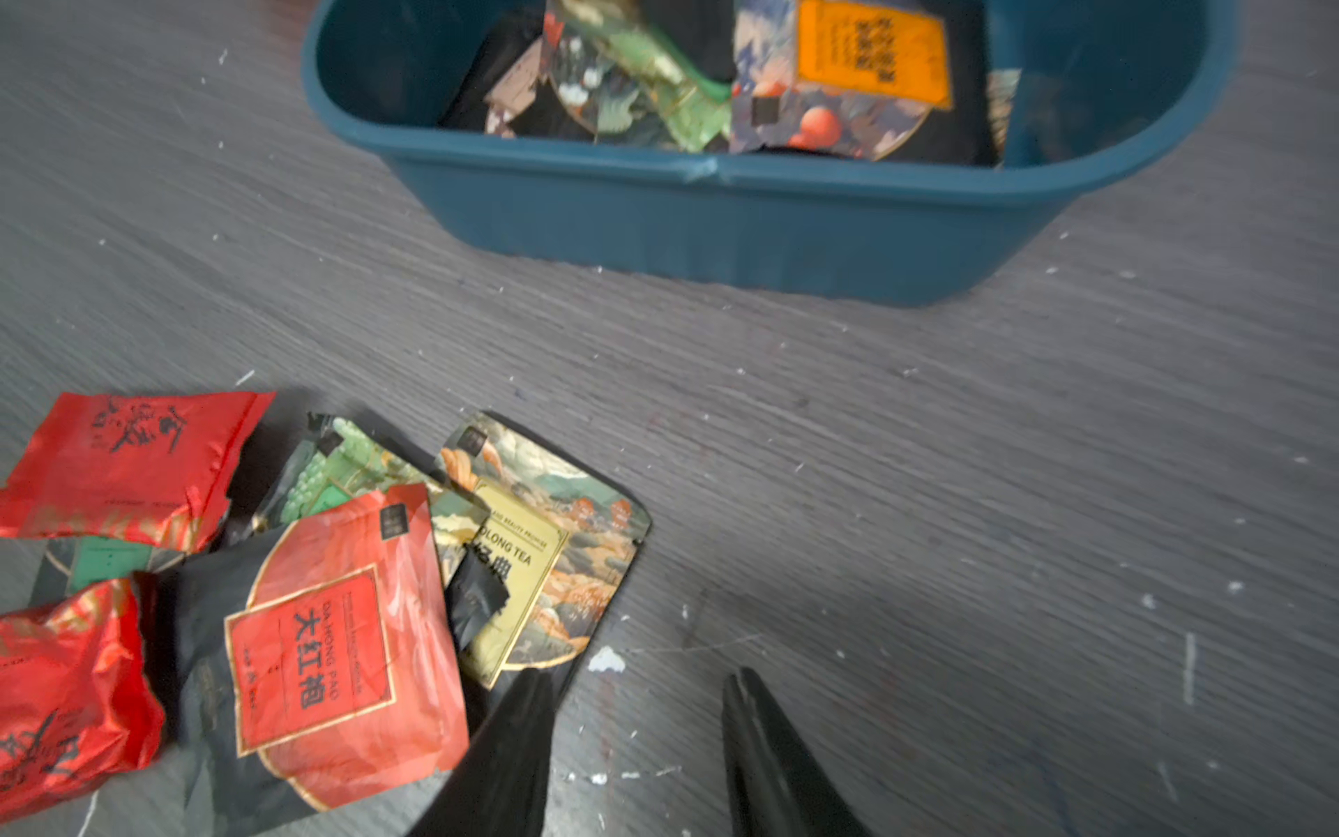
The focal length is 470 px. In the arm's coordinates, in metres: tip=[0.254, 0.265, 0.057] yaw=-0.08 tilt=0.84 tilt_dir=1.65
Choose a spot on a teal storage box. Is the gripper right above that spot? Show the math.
Teal storage box: pixel (724, 217)
Going straight down, the gripper lands at: (680, 666)
Offset right in the picture ≈ 0.020 m
Offset up in the picture ≈ 0.112 m
Picture right, in the arm's axes = (cos(yaw), sin(yaw)) = (cos(-0.08), sin(-0.08)) = (0.997, -0.080)
Picture up, in the arm's axes = (-sin(yaw), cos(yaw)) = (0.080, 0.997)
Move = offset right · picture right + offset up · picture up = 0.020 · (0.997, -0.080) + 0.112 · (0.080, 0.997) = (0.029, 0.110) m
New position = tip + move = (0.254, 0.265) + (0.029, 0.110) = (0.283, 0.375) m
Distance to move = √(0.029² + 0.110²) = 0.114 m
Lined up (within 0.02 m)? 0.114 ≥ 0.02, so no
